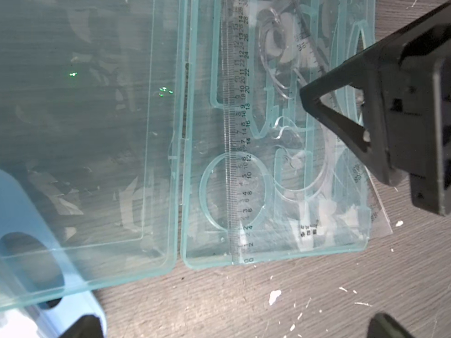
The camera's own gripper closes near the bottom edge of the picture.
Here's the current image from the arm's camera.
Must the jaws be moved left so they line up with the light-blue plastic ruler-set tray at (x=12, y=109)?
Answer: yes
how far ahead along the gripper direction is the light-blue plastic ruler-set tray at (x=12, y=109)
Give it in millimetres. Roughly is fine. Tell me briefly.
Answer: About 80 millimeters along the axis.
